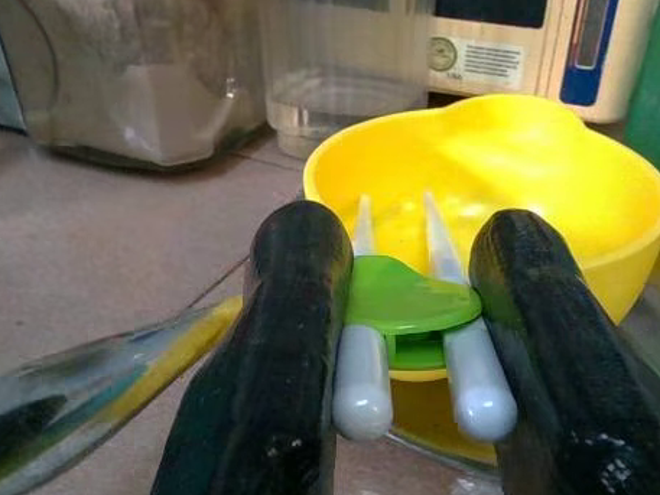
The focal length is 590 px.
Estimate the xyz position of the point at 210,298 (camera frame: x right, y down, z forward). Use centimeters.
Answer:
(-4.4, 1.8, 21.9)

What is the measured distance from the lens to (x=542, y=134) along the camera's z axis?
0.698 ft

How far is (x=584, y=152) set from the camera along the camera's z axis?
0.661 ft

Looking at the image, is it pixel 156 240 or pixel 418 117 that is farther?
pixel 156 240

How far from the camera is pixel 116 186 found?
0.290 metres

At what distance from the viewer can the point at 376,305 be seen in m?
0.092

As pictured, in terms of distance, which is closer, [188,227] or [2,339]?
[2,339]

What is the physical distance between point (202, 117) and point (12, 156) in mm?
117

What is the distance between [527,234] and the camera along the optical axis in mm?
89

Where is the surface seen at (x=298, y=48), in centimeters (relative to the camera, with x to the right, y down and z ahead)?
(-1.6, -9.9, 28.4)

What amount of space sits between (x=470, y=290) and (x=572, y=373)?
3.4 centimetres

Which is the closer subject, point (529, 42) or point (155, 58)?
point (155, 58)

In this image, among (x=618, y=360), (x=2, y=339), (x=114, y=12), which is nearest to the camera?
(x=618, y=360)

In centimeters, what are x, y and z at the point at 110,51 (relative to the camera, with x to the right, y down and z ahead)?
(-9.5, -8.5, 25.2)

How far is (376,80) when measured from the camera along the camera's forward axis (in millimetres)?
297

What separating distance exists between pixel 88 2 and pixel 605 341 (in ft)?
0.811

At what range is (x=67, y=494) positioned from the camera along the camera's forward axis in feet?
0.516

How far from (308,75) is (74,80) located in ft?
0.358

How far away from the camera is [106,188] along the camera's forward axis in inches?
11.38

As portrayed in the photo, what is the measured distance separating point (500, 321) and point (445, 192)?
14.9 centimetres

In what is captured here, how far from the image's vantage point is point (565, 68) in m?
0.285

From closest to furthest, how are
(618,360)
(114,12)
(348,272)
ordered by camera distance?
(618,360)
(348,272)
(114,12)

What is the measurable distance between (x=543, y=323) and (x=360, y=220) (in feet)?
0.407
